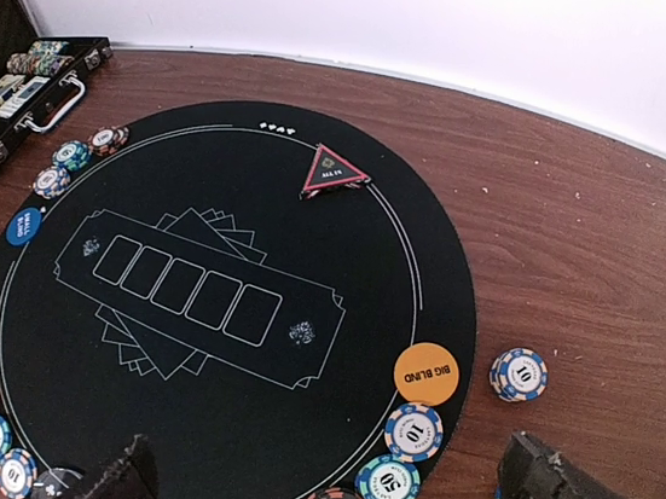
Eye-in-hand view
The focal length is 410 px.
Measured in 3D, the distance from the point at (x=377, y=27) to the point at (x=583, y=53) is 10.1 inches.
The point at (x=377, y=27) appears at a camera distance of 18.0 inches.
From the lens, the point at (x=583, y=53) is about 15.3 inches away.
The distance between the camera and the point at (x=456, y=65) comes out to 18.4 inches.
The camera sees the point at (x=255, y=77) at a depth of 19.1 inches.
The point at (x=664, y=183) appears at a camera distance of 16.0 inches.
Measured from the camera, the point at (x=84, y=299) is 12.4 inches away.
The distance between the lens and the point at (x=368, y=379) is 11.3 inches.
